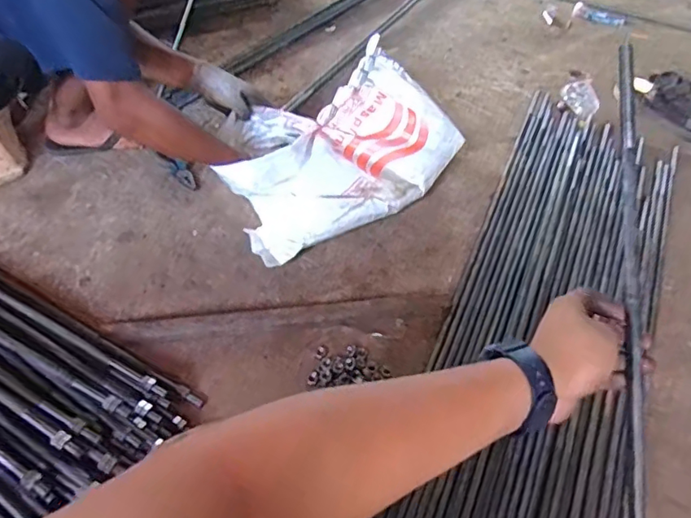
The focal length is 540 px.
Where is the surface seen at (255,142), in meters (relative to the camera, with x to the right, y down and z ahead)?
(-0.178, -0.230, 1.060)

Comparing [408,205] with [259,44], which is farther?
[259,44]

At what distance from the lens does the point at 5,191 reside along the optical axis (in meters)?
1.097

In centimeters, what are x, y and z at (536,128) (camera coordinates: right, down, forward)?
(44.3, -30.1, 122.8)

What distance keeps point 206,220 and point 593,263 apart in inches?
28.99

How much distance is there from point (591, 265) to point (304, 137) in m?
0.577

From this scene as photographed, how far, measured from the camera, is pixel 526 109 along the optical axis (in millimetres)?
1269

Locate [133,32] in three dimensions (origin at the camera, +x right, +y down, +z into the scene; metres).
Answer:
(-0.352, -0.377, 0.889)

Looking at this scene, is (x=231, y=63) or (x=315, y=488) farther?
(x=231, y=63)

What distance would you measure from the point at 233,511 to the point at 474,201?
3.028ft

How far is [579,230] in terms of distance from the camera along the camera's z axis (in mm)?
1036

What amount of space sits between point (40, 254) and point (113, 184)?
0.196m

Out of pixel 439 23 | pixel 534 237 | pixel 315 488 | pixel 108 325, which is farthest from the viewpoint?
pixel 439 23

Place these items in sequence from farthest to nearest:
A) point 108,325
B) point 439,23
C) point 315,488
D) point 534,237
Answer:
point 439,23, point 534,237, point 108,325, point 315,488

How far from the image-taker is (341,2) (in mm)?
1496

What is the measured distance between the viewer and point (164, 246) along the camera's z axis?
102.5cm

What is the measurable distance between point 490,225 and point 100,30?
774 mm

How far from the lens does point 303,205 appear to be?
100.2 centimetres

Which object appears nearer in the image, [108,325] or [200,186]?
[108,325]

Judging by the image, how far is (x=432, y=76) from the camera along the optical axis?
4.388 feet

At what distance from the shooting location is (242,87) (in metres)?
1.007

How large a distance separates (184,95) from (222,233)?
43.5 centimetres

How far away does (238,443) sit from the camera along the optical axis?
0.904 ft
